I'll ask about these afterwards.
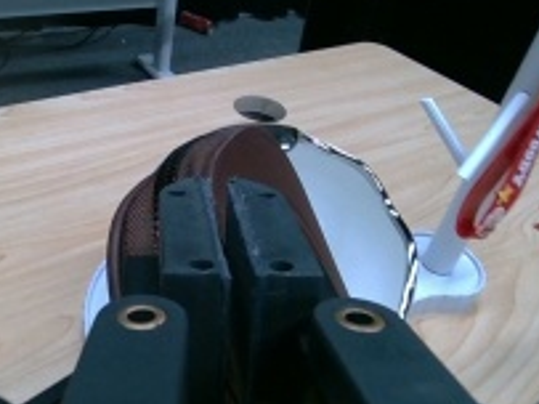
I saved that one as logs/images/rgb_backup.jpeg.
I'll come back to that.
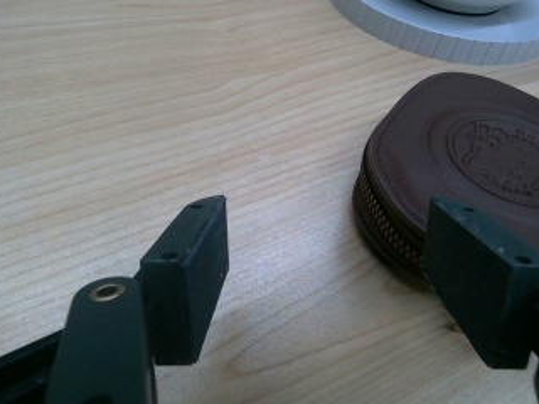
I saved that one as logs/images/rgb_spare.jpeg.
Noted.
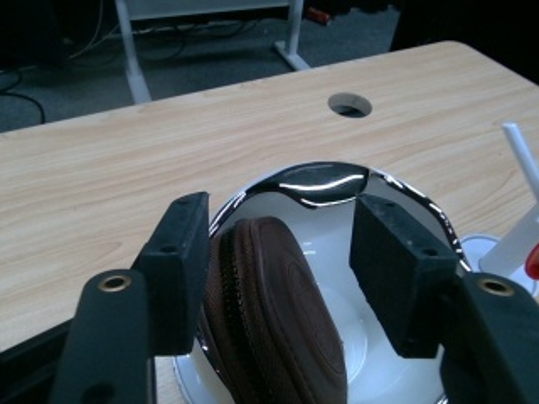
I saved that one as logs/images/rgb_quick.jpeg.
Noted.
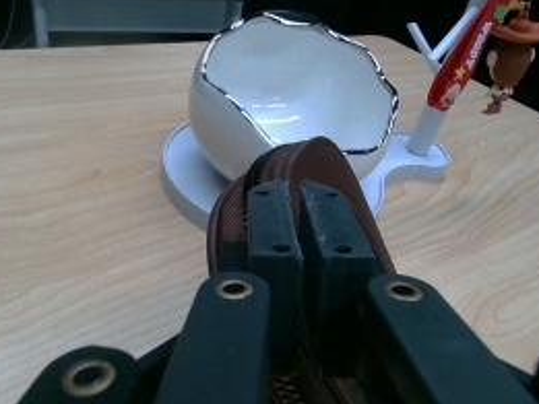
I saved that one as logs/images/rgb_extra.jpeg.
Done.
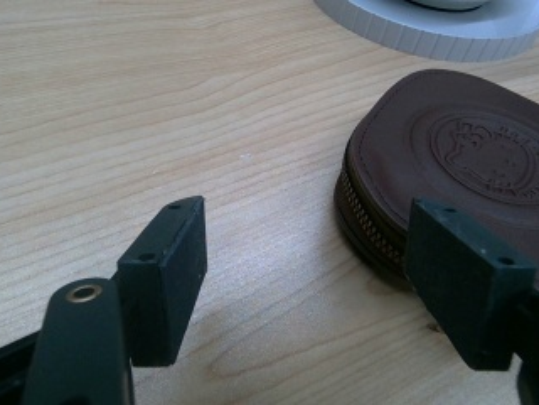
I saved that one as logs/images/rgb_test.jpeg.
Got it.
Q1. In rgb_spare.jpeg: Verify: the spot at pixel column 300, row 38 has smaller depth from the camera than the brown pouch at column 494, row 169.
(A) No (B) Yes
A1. A

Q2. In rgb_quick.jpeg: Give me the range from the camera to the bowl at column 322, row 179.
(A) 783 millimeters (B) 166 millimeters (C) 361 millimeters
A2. B

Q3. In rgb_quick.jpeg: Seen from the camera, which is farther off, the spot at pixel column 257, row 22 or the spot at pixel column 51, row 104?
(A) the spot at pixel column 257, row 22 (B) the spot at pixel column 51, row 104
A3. A

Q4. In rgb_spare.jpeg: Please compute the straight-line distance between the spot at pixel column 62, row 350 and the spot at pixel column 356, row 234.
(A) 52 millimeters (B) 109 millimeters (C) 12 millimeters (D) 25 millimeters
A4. B

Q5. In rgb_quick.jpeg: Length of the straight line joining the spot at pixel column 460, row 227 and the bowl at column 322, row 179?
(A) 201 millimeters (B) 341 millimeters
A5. A

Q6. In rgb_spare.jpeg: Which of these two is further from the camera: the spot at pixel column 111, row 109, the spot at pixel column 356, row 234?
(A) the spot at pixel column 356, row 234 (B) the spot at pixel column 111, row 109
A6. B

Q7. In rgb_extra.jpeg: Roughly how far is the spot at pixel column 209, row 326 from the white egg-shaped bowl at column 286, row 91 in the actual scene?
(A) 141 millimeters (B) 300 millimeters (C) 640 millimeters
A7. B

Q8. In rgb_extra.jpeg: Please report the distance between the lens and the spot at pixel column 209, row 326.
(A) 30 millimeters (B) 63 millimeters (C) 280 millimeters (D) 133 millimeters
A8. B

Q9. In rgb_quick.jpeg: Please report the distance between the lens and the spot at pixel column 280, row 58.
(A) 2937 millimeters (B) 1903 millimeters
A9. B

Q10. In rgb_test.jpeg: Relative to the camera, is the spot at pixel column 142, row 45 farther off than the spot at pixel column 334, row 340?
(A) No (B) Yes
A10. B

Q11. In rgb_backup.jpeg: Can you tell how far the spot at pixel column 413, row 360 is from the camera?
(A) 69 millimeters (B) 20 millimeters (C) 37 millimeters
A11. A

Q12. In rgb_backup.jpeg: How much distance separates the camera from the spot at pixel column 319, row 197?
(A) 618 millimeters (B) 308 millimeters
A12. B

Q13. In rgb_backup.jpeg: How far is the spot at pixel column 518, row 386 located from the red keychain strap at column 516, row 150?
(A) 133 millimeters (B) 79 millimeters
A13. A

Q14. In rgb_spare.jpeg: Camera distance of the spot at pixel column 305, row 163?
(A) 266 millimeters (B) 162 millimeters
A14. B

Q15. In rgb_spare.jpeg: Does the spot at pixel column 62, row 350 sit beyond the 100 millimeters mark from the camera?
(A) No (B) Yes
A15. A

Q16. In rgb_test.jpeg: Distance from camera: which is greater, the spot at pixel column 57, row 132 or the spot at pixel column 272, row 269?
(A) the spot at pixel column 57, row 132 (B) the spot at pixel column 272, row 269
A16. A

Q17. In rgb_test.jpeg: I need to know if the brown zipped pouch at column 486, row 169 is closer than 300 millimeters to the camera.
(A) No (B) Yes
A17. B

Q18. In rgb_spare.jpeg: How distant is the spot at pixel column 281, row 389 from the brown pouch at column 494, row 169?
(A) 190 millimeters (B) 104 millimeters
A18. B

